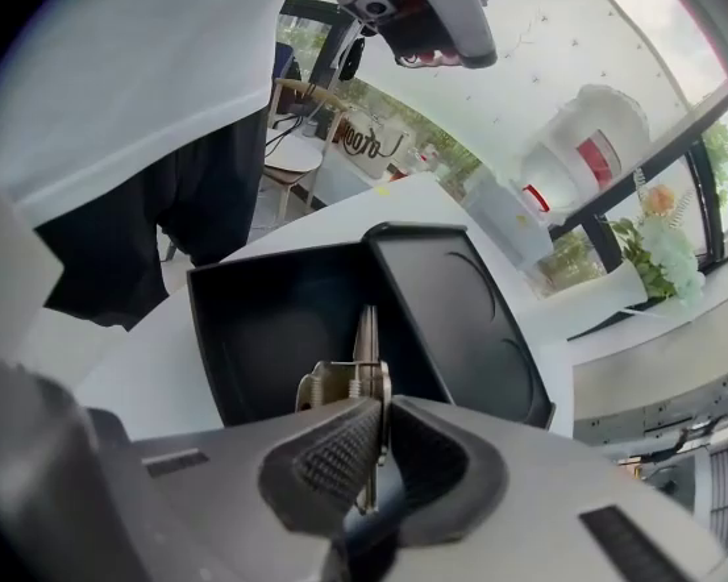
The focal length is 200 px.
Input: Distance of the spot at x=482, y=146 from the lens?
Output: about 0.823 metres
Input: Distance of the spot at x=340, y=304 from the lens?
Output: about 0.181 metres
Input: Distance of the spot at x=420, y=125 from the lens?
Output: about 0.928 metres
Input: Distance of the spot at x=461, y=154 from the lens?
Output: about 0.962 metres
